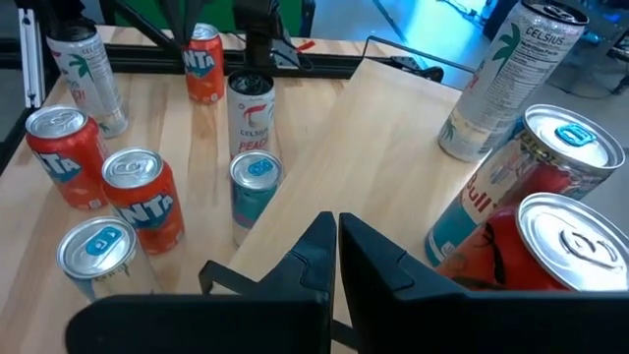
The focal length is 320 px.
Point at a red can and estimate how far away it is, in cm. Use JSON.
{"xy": [64, 138], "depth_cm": 32.2}
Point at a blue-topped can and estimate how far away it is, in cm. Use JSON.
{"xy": [560, 156], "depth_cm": 15.9}
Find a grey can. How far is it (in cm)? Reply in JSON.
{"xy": [103, 264], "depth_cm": 23.1}
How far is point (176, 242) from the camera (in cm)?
38.0
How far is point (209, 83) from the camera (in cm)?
54.7
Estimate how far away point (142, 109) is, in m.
0.55
